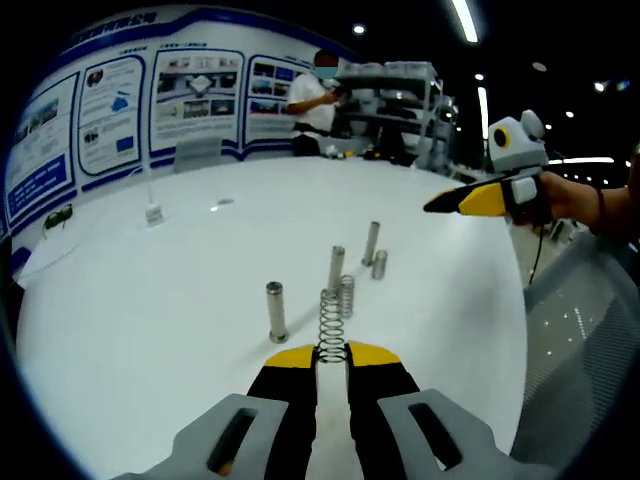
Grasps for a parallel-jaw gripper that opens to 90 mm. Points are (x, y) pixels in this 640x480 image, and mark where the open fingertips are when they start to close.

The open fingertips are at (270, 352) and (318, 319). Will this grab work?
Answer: No

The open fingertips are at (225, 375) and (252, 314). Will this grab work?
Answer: No

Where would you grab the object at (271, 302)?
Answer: [[255, 317], [298, 314]]

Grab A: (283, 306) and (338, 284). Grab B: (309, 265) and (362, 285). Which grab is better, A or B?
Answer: B

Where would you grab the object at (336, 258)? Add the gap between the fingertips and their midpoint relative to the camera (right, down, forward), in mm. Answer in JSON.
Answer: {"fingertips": [[315, 289], [359, 269]], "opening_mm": 57, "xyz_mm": [14, 32, 204]}

